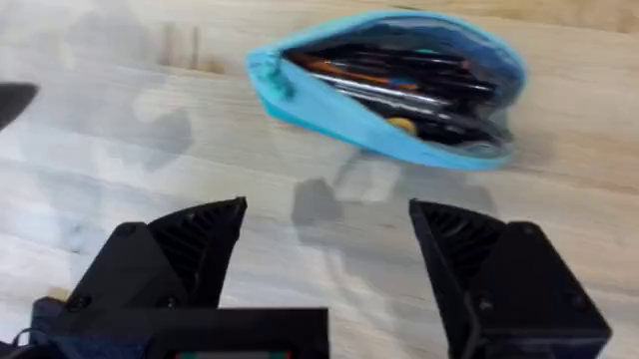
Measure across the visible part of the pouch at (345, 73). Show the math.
True span ≈ 21.7 cm
Edges: (249, 55), (510, 104)
Apparent span = √((510 − 249)² + (104 − 55)²) = 266 px
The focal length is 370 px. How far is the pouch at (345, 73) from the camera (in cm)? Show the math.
Depth = focal length × true span / apparent span = 370 × 21.7 / 266 = 30.2 cm
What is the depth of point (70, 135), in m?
0.416
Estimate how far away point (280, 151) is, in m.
0.375
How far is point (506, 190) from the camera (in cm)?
34.0
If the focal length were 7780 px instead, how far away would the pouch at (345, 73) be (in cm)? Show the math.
Depth = focal length × true span / apparent span = 7780 × 21.7 / 266 = 634.7 cm
